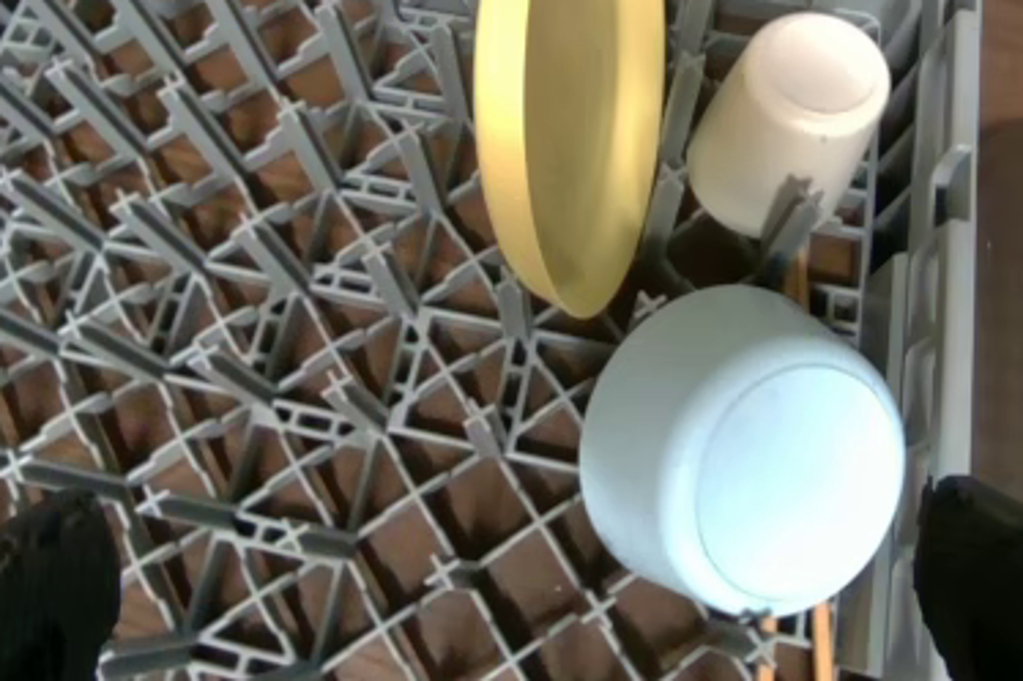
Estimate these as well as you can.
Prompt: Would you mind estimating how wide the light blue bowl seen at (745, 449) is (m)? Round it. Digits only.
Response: 0.11

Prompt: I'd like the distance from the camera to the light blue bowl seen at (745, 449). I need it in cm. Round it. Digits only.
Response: 29

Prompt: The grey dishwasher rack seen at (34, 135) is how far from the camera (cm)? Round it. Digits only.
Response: 46

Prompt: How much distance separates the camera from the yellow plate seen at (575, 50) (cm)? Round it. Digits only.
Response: 38

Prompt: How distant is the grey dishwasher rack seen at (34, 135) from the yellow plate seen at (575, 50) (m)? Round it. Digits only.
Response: 0.29

